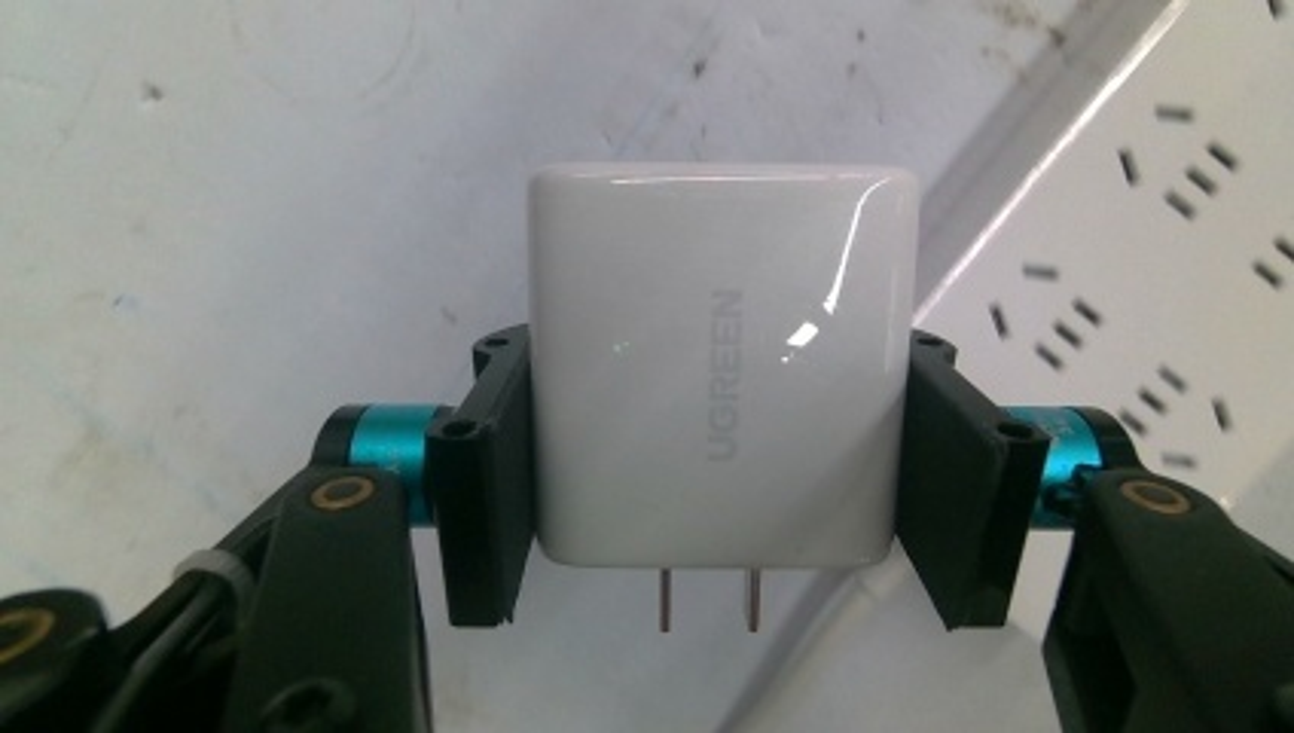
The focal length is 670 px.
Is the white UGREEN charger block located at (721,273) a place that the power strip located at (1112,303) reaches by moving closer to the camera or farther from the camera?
closer

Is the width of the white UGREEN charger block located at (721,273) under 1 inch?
nope

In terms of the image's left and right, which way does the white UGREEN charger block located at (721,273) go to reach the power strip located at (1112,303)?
right

